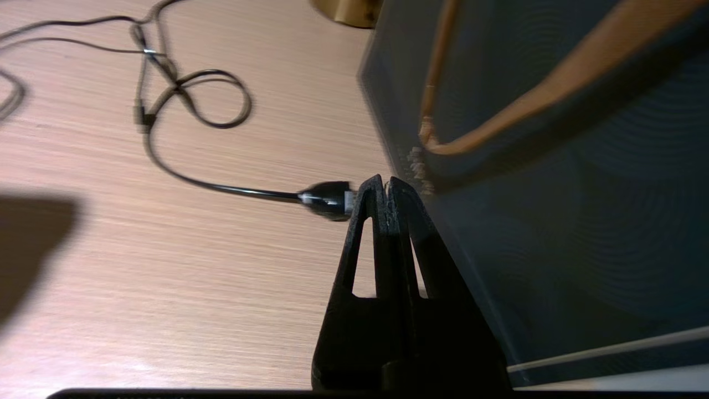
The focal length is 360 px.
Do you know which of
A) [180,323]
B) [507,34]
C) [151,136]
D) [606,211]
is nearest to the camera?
[606,211]

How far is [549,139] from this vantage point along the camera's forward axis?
169mm

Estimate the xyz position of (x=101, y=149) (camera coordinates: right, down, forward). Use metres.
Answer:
(-0.200, -0.041, 0.281)

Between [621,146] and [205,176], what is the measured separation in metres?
0.271

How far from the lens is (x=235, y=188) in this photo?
0.940 ft

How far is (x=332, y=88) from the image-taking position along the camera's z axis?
0.370 metres

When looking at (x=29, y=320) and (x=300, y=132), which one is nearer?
(x=29, y=320)

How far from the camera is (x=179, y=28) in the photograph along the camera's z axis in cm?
37.1

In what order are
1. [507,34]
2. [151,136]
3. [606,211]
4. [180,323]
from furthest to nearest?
1. [151,136]
2. [180,323]
3. [507,34]
4. [606,211]

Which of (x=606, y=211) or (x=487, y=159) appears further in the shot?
(x=487, y=159)

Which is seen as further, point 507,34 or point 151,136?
point 151,136

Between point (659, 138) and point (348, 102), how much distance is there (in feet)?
0.902

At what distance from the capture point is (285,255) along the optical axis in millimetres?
272

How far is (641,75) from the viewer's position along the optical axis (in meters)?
0.130

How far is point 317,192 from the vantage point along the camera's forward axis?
0.934 ft

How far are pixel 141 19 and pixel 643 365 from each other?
1.559 ft

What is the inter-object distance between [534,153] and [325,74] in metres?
0.260

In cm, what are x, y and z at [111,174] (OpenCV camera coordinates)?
(-18.6, -2.0, 27.2)

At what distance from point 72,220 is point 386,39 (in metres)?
0.280

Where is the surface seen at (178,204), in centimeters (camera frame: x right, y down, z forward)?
(-13.5, 0.3, 27.2)

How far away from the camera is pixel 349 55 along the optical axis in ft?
1.334

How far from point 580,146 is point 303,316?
19.7 centimetres

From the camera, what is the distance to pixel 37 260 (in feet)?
0.762
